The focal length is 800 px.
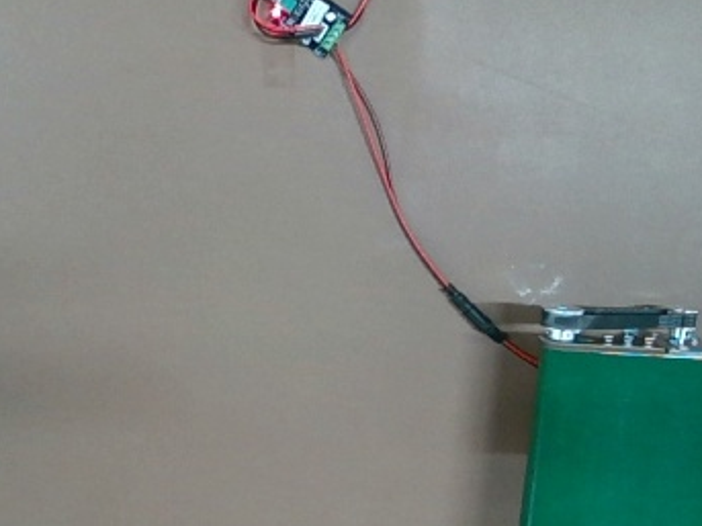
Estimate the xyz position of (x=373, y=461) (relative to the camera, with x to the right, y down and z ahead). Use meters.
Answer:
(0.016, 0.153, 0.611)

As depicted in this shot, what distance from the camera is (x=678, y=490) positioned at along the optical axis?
22.47 inches

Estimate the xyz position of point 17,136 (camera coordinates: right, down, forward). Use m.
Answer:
(-0.235, -0.090, 0.538)

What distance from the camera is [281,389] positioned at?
23.32 inches

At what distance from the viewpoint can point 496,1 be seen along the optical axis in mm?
575

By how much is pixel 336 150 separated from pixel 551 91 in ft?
0.53

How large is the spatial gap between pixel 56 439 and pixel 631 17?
0.52 metres

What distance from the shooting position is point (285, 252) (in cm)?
57.8

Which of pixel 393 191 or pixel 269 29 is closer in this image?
pixel 269 29

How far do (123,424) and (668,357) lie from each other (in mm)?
387

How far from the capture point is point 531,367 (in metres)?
0.62

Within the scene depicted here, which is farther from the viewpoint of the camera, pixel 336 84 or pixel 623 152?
pixel 623 152

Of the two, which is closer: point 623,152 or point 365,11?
point 365,11

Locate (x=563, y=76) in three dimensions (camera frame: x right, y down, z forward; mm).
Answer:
(151, -133, 590)

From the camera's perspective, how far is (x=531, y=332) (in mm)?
614

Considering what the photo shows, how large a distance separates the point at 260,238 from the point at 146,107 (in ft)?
0.41

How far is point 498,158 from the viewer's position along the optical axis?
1.942ft

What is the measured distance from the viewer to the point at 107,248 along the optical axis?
1.832ft

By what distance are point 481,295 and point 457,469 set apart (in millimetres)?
137

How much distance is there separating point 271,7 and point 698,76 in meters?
0.31

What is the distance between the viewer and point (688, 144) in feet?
2.00
